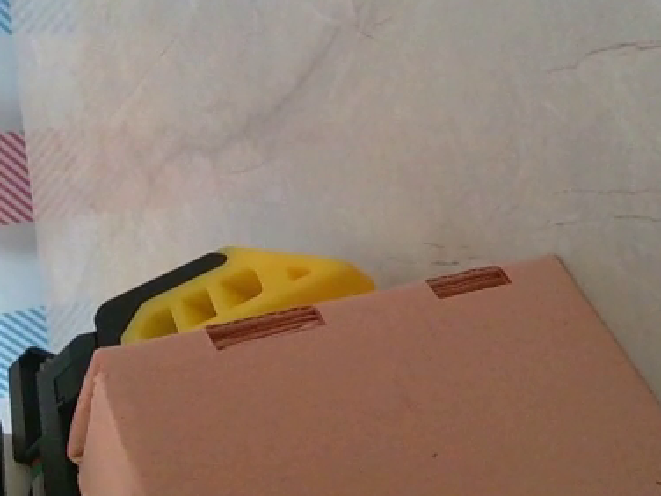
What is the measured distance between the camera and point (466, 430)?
114mm

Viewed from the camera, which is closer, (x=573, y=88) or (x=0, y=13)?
(x=573, y=88)

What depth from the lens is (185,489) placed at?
0.293ft

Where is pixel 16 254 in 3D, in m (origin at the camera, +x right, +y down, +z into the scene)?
(-0.306, 0.006, 0.652)

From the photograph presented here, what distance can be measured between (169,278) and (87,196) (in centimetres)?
29.1

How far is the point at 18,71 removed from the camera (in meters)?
0.564

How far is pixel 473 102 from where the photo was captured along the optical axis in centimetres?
16.6

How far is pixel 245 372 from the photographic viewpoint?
10.4 centimetres

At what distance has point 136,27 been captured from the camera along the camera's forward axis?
336mm

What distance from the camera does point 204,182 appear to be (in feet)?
0.965

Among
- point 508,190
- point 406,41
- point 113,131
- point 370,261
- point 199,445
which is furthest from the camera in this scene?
point 113,131

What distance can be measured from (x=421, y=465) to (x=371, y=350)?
20 millimetres

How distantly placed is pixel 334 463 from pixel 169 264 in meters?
0.255

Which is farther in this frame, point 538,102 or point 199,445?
point 538,102

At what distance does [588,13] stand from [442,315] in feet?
0.217

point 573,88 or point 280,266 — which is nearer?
point 573,88

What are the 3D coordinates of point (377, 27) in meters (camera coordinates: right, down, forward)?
(0.012, -0.060, 0.191)

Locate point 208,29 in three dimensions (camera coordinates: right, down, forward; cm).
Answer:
(-4.8, -8.6, 27.2)

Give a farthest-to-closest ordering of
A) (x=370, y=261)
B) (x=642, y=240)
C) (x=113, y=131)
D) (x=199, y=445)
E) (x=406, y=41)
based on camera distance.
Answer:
(x=113, y=131) > (x=370, y=261) > (x=406, y=41) > (x=642, y=240) > (x=199, y=445)

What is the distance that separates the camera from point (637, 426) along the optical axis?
13.0 centimetres

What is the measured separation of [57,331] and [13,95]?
226mm

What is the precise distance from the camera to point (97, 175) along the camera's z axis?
1.378 ft

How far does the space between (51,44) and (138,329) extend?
14.31 inches
